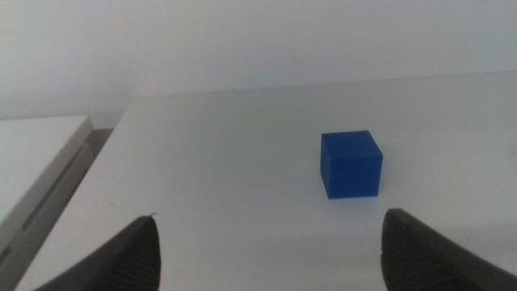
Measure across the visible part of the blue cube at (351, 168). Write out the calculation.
Actual size: about 6.8 cm
Endpoints: (349, 132), (353, 197)
Size in pixels = sqrt((353 - 349)^2 + (197 - 132)^2) = 65 px
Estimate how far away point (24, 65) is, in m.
0.586
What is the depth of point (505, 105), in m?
0.521
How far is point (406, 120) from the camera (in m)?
0.499
